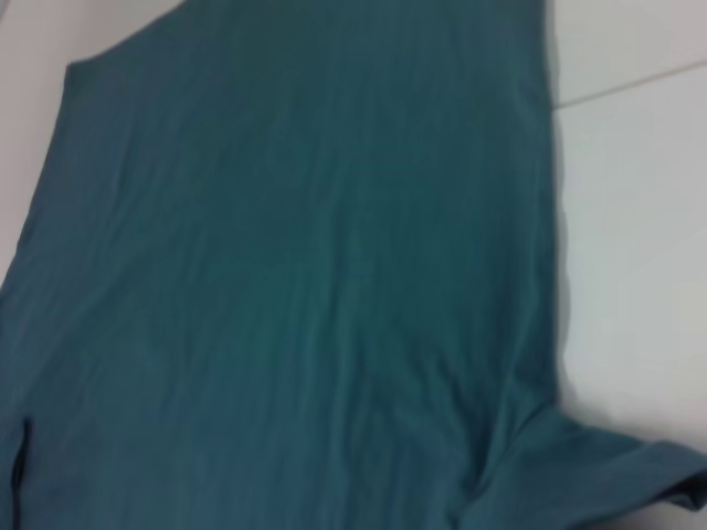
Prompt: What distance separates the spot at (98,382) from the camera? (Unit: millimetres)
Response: 477mm.

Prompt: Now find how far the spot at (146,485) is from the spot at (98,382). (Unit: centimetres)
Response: 10.3cm.

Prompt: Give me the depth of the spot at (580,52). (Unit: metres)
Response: 0.364m.

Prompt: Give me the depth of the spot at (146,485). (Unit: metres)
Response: 0.406m.

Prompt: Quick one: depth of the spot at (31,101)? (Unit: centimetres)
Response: 79.0cm.

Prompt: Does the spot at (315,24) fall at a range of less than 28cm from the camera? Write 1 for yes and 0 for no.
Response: 0

